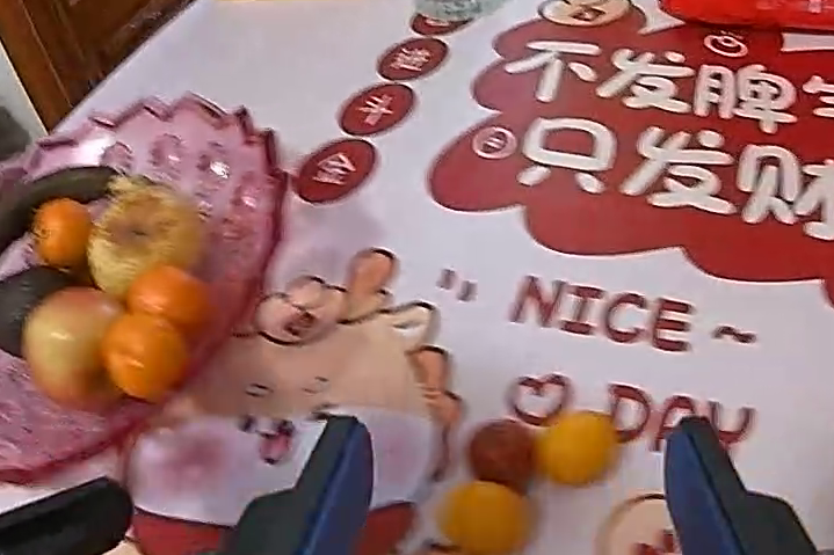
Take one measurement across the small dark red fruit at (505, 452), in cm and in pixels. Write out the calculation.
True size: about 3.1 cm
Endpoints: (467, 441), (536, 462)
Size in the image = sqrt((536 - 467)^2 + (462 - 441)^2) = 72 px
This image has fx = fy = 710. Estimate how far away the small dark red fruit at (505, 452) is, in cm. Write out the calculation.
Distance = focal length * true size / size in the image = 710 * 3.1 / 72 = 30.6 cm
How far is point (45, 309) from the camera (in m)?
0.301
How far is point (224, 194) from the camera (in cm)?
39.9
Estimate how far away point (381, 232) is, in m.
0.419
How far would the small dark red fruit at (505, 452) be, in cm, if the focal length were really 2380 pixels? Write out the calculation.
Distance = focal length * true size / size in the image = 2380 * 3.1 / 72 = 102.5 cm
